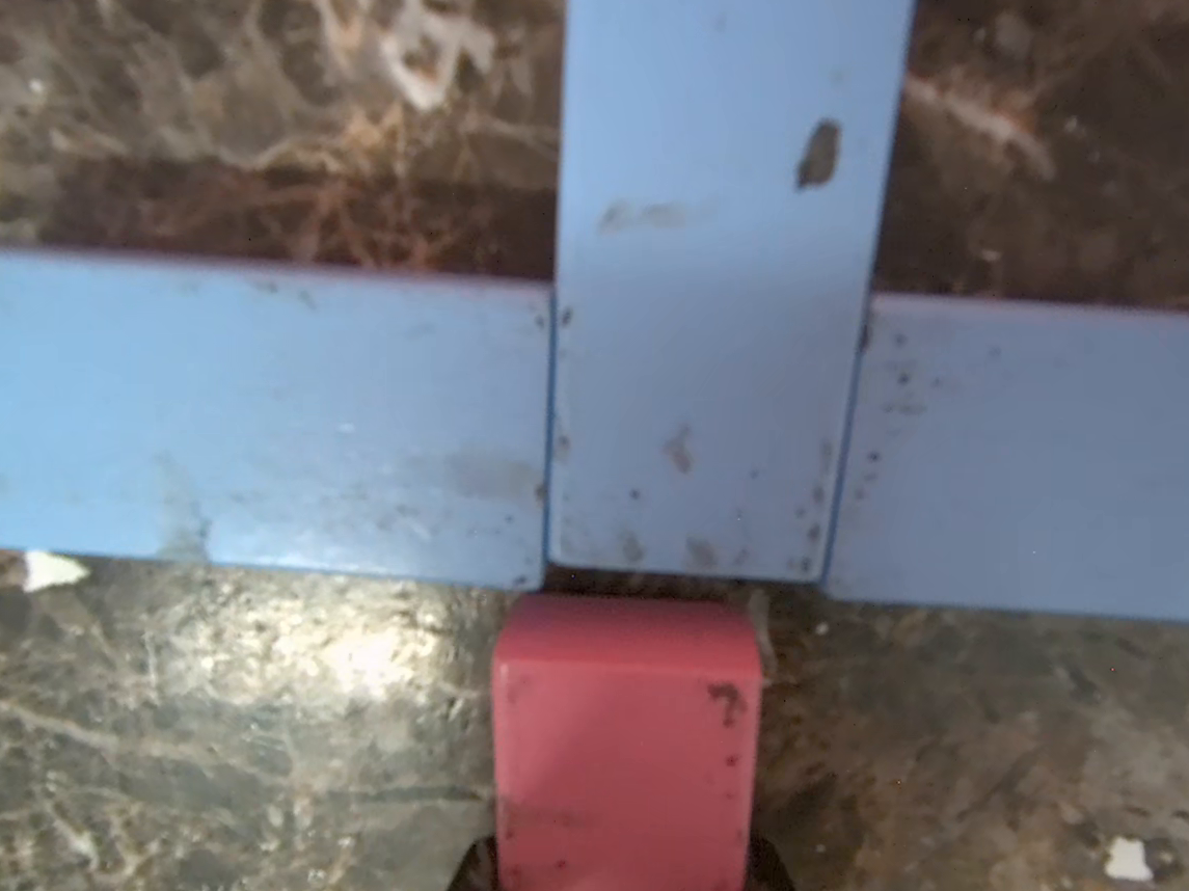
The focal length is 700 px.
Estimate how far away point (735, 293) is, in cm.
6.4
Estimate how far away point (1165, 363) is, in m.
0.065
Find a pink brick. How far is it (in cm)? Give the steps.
Position in the image: (629, 685)
Edge pixels: (497, 837), (749, 837)
Apparent size = 749 − 497 = 252 px
Real size ≈ 2.7 cm
Distance = focal length × real size / apparent size = 700 × 2.7 / 252 = 7.5 cm
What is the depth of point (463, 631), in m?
0.090
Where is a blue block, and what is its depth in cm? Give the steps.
Position in the image: (1149, 465)
Edge pixels: (1164, 618), (1184, 316)
Apparent size = √((1184 − 1164)² + (618 − 316)²) = 303 px
Real size ≈ 2.8 cm
Distance = focal length × real size / apparent size = 700 × 2.8 / 303 = 6.5 cm
